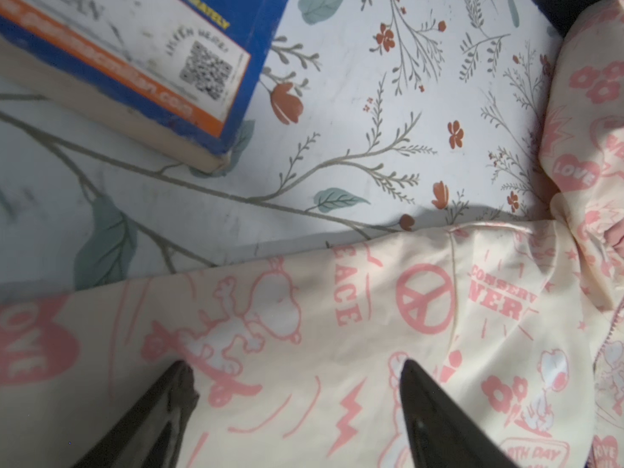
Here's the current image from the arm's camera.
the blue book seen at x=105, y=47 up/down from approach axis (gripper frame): 9 centimeters up
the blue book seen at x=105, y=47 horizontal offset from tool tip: 5 centimeters left
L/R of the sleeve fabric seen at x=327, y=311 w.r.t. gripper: right
